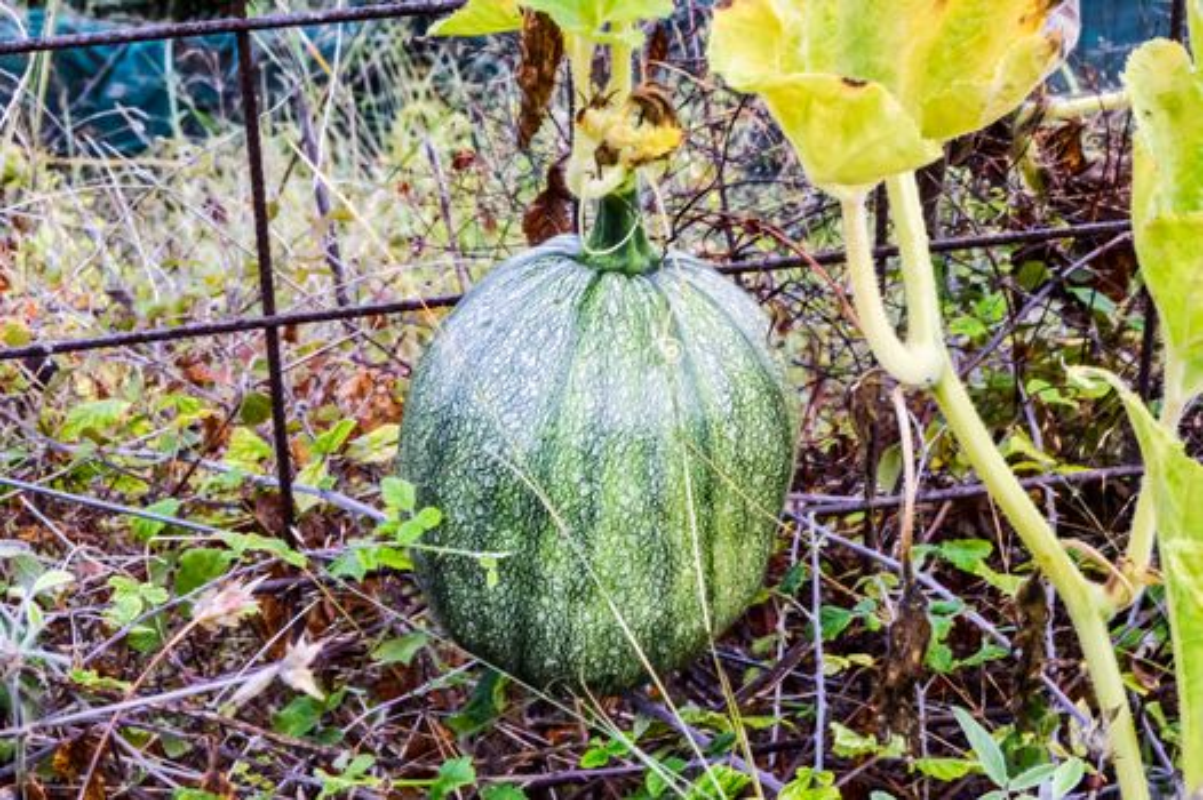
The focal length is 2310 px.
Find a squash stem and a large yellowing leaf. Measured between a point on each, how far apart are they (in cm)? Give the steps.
Squash stem: pixel (1144, 499), depth ≈ 113.1 cm
Large yellowing leaf: pixel (847, 129), depth ≈ 105.3 cm
Difference across the image ≈ 23.1 cm
Depth difference = 113.1 − 105.3 = 7.8 cm
Distance = √(difference across the image² + depth difference²) = √(23.1² + 7.8²) = 24.4 cm
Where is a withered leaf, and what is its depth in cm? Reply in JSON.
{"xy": [536, 72], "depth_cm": 125.2}
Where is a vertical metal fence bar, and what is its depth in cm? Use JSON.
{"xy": [266, 268], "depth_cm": 132.3}
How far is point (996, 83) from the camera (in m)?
1.064
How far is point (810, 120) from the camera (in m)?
1.059
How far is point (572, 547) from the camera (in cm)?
121.3
